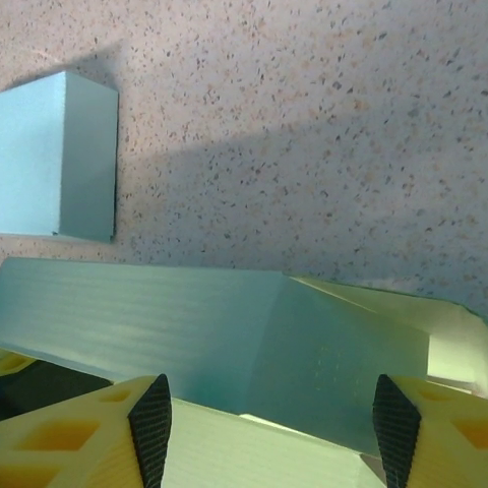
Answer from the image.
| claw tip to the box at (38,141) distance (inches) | 9.7 |
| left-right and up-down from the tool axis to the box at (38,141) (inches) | 6.0 left; 0.8 up |
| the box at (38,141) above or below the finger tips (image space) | above |
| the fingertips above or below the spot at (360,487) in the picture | above |
